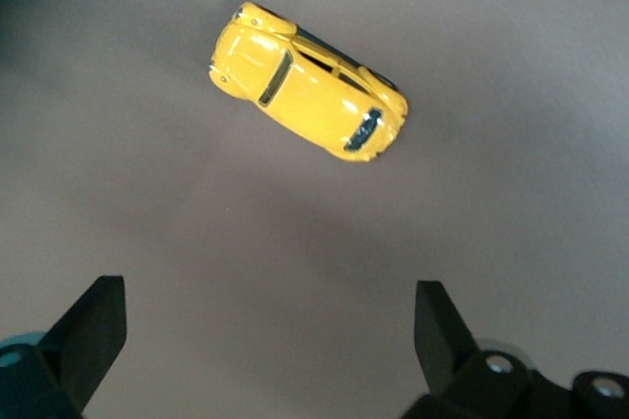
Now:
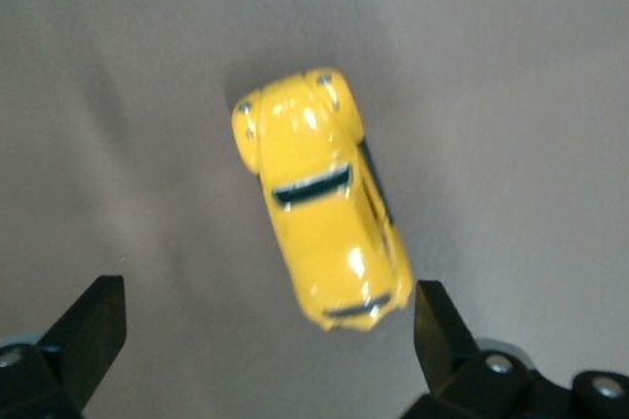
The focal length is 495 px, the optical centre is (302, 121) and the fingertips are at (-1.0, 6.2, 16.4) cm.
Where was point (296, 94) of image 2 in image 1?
[232, 35]
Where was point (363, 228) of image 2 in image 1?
[327, 82]
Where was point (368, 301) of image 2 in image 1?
[367, 117]
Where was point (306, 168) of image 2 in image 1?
[267, 73]
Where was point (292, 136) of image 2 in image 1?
[247, 62]
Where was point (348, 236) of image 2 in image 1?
[318, 92]
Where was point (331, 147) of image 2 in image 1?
[270, 49]
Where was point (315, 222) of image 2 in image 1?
[291, 99]
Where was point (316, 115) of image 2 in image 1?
[255, 37]
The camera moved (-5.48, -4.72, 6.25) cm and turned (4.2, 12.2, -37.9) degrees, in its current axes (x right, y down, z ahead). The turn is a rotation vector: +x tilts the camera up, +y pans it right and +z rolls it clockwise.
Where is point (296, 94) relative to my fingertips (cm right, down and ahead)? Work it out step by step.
Match in image 1: (232, 35)
Lens distortion: small
Without the rotation = (232, 35) rotated by (-4.2, -12.2, 37.9) degrees = (189, 7)
Disparity in x = 189 − 296 = -107 px
Pixels from centre = 189 − 302 = -113 px
Depth = (focal length × move right − pixels from centre × move ahead) / disparity = (495 × (-5.48) − (-113) × 6.25) / (-107) = (-2712.6 − (-706.25)) / (-107) = -2006.35 / (-107) = 18.8 cm
Right of the camera = (x − centre x) × depth / focal length = (296 − 302) × 18.8 / 495 = -0.2 cm
Down from the camera = (y − centre y) × depth / focal length = (94 − 121) × 18.8 / 495 = -1.0 cm
Offset = (right, down, depth) − fingertips = (-0.2, -1.0, 18.8) − (-1.0, 6.2, 16.4) = (0.8, -7.2, 2.4) cm
Between the fingers? no
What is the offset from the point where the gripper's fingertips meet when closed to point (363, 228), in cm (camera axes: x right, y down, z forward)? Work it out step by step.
Match in image 1: (327, 82)
Lens distortion: small
Without the rotation = (327, 82) rotated by (-4.2, -12.2, 37.9) degrees = (236, 106)
Disparity in x = 236 − 363 = -127 px
Pixels from centre = 236 − 302 = -66 px
Depth = (focal length × move right − pixels from centre × move ahead) / disparity = (495 × (-5.48) − (-66) × 6.25) / (-127) = (-2712.6 − (-412.5)) / (-127) = -2300.1 / (-127) = 18.1 cm
Right of the camera = (x − centre x) × depth / focal length = (363 − 302) × 18.1 / 495 = 2.2 cm
Down from the camera = (y − centre y) × depth / focal length = (228 − 121) × 18.1 / 495 = 3.9 cm
Offset = (right, down, depth) − fingertips = (2.2, 3.9, 18.1) − (-1.0, 6.2, 16.4) = (3.2, -2.3, 1.7) cm
Between the fingers? no
